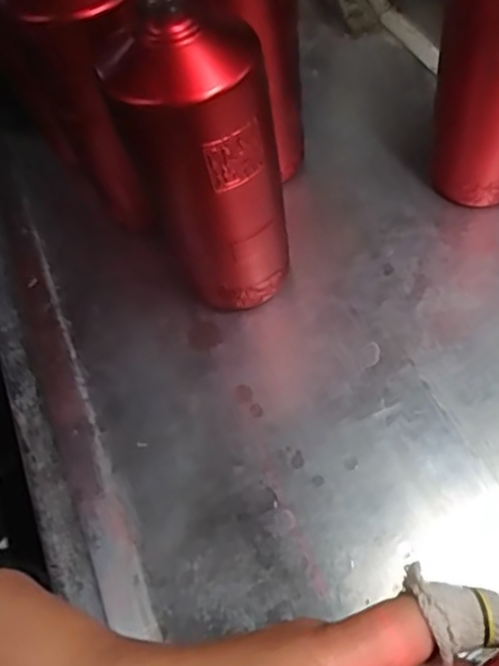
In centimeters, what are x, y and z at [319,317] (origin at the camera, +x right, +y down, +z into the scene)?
(5.0, -1.2, 42.4)

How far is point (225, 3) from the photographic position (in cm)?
34.8

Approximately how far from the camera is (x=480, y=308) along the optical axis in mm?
409

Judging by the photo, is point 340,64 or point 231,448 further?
point 340,64

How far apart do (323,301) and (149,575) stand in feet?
0.653

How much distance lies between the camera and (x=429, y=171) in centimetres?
45.8

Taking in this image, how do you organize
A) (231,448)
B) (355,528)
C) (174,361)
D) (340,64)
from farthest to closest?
(340,64), (174,361), (231,448), (355,528)

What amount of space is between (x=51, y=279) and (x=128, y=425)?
0.139m

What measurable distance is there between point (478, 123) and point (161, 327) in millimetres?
262

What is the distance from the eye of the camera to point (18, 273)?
0.482 meters

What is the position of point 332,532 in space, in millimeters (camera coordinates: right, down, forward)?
(48, 111, 347)

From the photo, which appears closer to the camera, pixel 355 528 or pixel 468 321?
pixel 355 528

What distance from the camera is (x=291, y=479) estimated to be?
1.200 feet

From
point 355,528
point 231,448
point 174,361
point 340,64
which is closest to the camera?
point 355,528

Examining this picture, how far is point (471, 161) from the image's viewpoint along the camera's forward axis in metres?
0.417

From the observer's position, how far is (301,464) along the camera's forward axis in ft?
1.212

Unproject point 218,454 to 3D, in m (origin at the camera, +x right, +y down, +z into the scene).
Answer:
(-0.016, 0.072, 0.380)

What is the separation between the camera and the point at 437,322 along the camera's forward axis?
407mm

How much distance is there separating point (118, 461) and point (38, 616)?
0.476ft

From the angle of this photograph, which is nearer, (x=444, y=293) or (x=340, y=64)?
(x=444, y=293)

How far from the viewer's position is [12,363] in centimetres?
43.2

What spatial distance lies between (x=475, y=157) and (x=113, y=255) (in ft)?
0.980

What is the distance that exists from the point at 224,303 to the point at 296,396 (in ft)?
0.273
